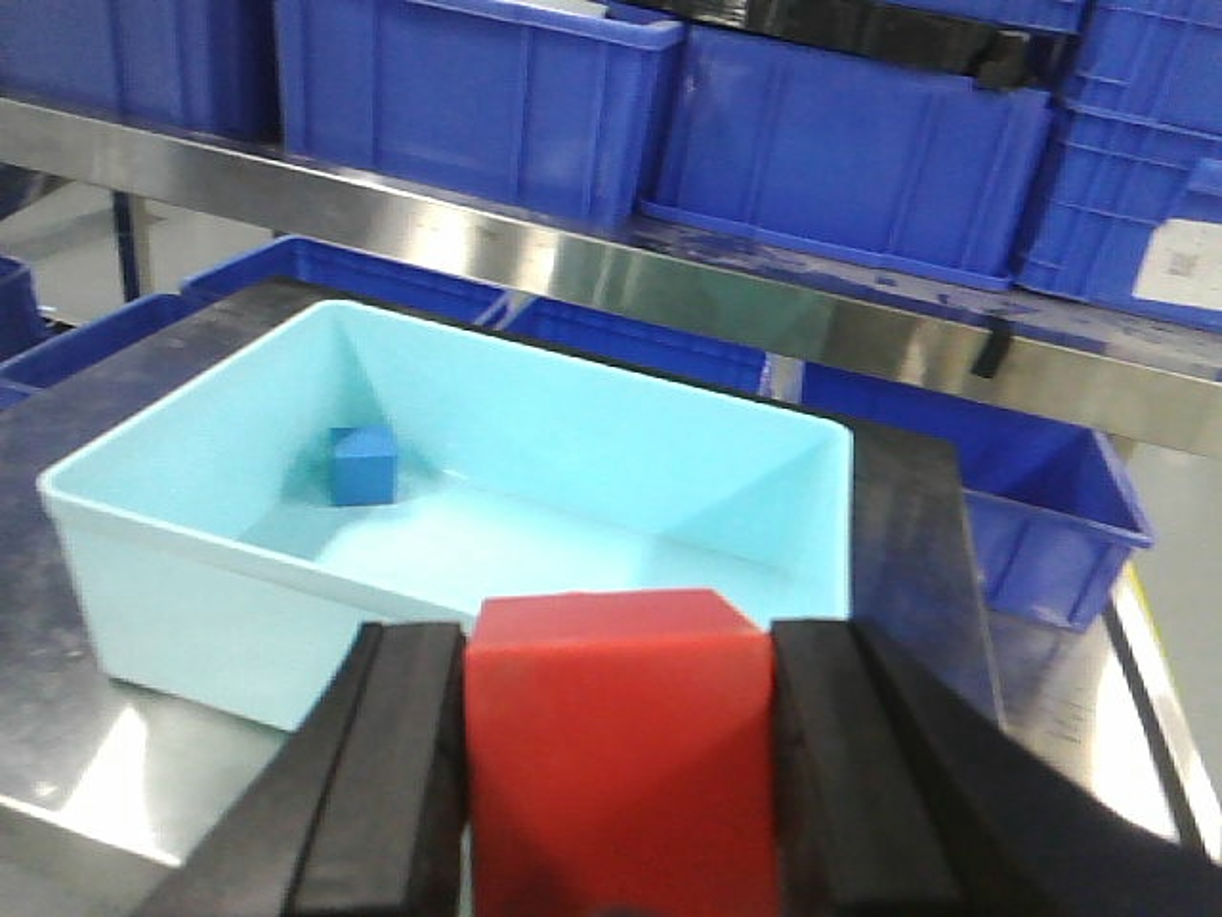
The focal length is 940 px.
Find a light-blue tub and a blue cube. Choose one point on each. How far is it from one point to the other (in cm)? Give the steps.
Light-blue tub: pixel (562, 472), depth ~ 57.7 cm
Blue cube: pixel (363, 453), depth ~ 54.3 cm
Gap across the image ~ 11.3 cm
Depth gap = 57.7 - 54.3 = 3.4 cm
Total distance = sqrt(gap across the image**2 + depth gap**2) = sqrt(11.3**2 + 3.4**2) = 11.8 cm
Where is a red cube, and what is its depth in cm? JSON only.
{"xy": [621, 721], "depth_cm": 10.2}
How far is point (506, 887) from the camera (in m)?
0.106
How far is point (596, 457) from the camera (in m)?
0.567
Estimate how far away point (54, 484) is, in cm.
37.9
